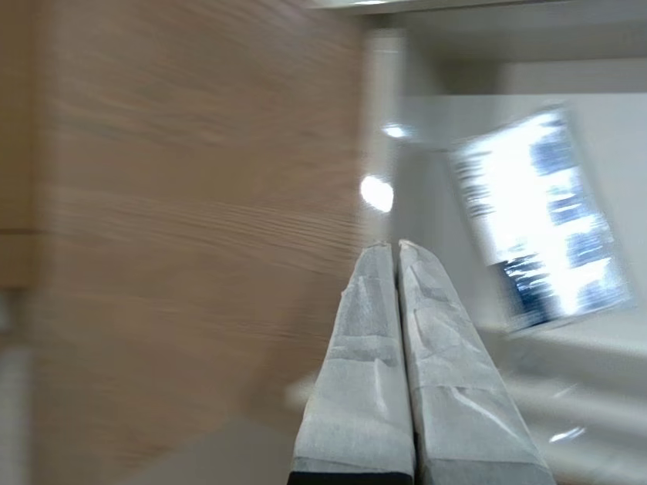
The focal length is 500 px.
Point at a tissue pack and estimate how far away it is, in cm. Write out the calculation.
Location: (537, 223)
Endpoints: (502, 128), (575, 315)
Apparent size = √((575 - 502)² + (315 - 128)²) = 201 px
Real size ≈ 18.5 cm
Depth = focal length × real size / apparent size = 500 × 18.5 / 201 = 46.0 cm
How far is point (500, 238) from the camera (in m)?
0.468
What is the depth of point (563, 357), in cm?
50.0
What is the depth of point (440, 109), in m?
0.511
